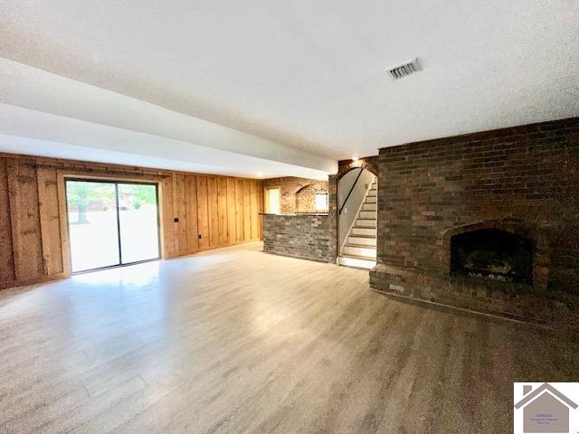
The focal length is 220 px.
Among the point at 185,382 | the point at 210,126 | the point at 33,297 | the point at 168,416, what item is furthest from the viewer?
the point at 33,297

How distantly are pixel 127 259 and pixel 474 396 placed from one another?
22.3 ft

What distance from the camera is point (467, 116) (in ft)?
8.46

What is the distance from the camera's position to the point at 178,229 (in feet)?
21.7

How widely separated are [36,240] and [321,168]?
5797 millimetres

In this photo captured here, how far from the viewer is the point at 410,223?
3734 mm

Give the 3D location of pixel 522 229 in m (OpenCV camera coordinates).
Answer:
(3.03, 0.16, 2.91)

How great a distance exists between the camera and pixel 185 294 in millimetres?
3625

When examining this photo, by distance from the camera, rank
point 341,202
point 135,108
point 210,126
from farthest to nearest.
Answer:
point 341,202 → point 210,126 → point 135,108

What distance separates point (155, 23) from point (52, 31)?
2.06ft

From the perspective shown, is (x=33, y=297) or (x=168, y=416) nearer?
(x=168, y=416)

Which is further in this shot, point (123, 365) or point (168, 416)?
point (123, 365)

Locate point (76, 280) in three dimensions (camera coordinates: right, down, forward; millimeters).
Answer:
(-4185, 1253, 4387)

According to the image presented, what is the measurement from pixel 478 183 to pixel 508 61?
2051mm

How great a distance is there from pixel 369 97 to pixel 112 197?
19.7 ft

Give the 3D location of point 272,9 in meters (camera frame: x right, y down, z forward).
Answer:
(-0.09, -1.07, 1.15)

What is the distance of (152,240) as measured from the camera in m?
6.22

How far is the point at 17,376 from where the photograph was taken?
190 cm

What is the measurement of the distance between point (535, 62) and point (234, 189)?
299 inches

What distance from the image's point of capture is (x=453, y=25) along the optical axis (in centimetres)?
127

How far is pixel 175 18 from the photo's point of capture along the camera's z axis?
121 cm

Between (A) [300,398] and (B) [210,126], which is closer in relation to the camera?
(A) [300,398]

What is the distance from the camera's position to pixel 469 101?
2211 millimetres
